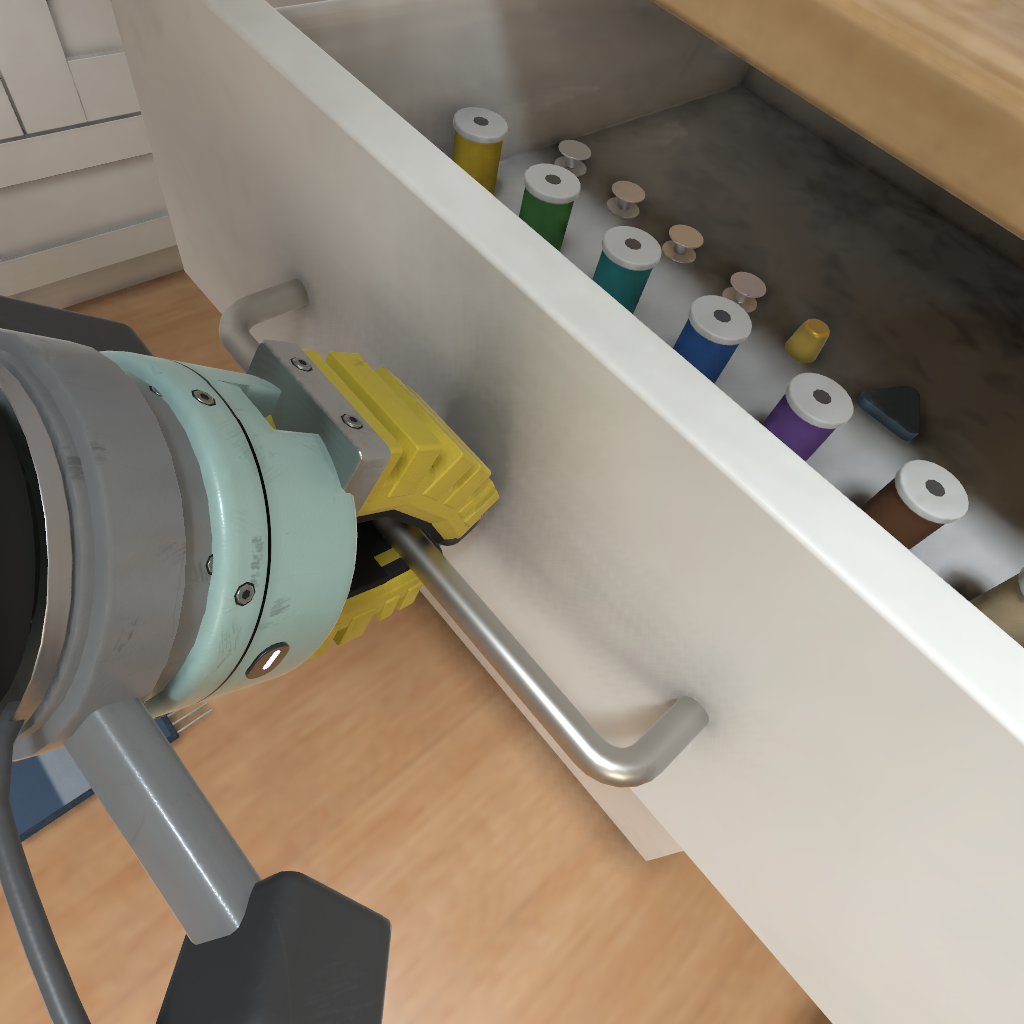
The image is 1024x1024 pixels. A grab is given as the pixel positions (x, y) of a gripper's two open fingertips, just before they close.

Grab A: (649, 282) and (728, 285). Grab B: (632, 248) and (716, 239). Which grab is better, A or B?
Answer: B

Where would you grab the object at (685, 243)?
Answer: [[646, 235], [713, 263]]

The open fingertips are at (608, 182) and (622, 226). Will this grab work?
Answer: Yes

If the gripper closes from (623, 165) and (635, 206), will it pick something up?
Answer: No

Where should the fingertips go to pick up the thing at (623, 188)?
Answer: [[591, 193], [656, 215]]

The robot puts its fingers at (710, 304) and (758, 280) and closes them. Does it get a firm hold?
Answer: Yes

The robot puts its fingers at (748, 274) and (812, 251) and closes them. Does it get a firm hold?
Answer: No

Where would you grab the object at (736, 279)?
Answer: [[706, 279], [774, 313]]

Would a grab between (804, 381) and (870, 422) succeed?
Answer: No

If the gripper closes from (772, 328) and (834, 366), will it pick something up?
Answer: Yes

